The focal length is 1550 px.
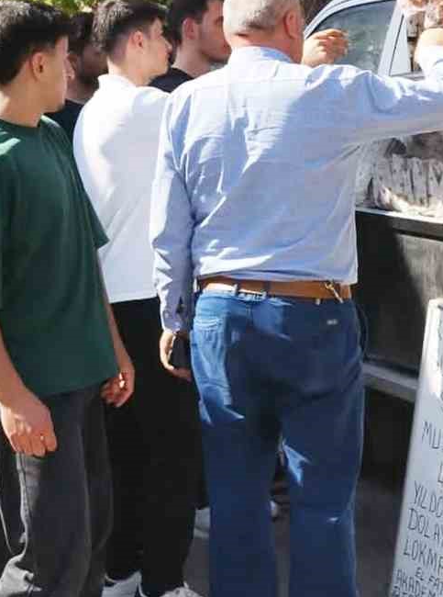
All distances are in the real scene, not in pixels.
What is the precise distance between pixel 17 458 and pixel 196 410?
139 centimetres

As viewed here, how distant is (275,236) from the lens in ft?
13.4

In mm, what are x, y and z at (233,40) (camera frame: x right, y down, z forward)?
(30, -679, 4170)

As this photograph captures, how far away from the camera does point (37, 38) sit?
12.1ft

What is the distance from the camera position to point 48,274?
3683 mm

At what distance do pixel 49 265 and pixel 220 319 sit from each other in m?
0.62

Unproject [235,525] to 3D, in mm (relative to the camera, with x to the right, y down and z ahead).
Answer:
(39, 629, 4274)

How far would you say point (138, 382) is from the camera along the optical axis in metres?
4.94

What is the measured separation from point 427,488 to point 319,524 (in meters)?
0.86

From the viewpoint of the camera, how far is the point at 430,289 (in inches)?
201

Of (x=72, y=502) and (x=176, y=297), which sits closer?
(x=72, y=502)

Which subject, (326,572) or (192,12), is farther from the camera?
(192,12)

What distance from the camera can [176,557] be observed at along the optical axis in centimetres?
502

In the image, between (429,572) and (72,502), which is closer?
(72,502)

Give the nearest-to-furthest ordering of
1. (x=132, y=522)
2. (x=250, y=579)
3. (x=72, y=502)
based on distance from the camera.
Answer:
(x=72, y=502)
(x=250, y=579)
(x=132, y=522)

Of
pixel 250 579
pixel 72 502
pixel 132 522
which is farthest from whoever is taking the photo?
pixel 132 522

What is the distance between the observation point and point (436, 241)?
16.6 ft

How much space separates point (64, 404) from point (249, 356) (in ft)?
1.99

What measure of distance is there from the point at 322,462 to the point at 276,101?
37.3 inches

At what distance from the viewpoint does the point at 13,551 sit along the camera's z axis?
3779mm

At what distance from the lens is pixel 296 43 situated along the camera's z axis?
4.21 meters

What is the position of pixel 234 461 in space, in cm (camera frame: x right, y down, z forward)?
(4, 45, 423)

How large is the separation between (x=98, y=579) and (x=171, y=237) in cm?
99
